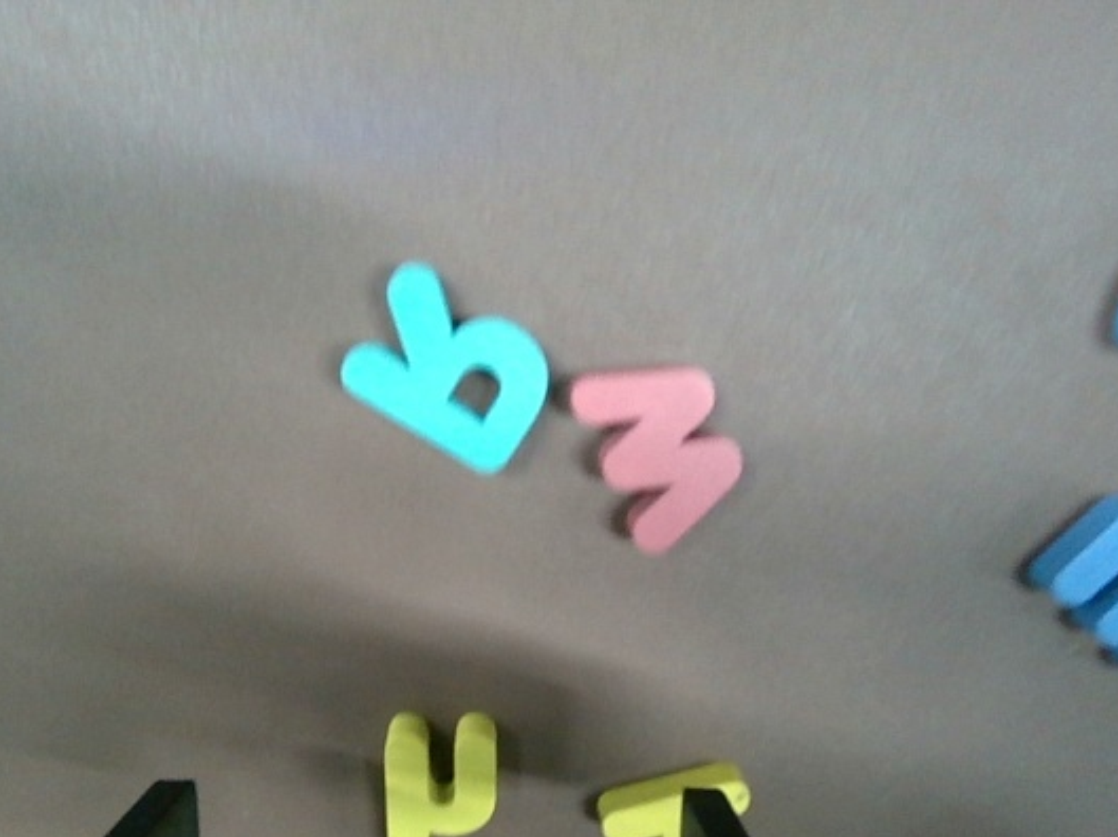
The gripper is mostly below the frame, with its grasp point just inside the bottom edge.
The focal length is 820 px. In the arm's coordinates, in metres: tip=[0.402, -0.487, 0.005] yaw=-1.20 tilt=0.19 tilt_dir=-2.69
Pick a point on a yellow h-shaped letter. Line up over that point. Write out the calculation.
Yellow h-shaped letter: pixel (408, 793)
Going straight down, the gripper lands at: (442, 803)
Offset right in the image ~ -0.008 m
Offset up in the image ~ 0.002 m
Image right, in the arm's axes = (cos(yaw), sin(yaw)) = (cos(-1.20), sin(-1.20)) = (0.362, -0.932)
Image up, in the arm's axes = (-sin(yaw), cos(yaw)) = (0.932, 0.362)
Move = offset right * image right + offset up * image up = -0.008 * (0.362, -0.932) + 0.002 * (0.932, 0.362) = (-0.001, 0.008) m
Target = tip + move = (0.402, -0.487) + (-0.001, 0.008) = (0.401, -0.479) m
Length of the move = sqrt((-0.001)**2 + 0.008**2) = 0.008 m
Lined up before the move (within 0.02 m)? 0.008 < 0.02, so yes
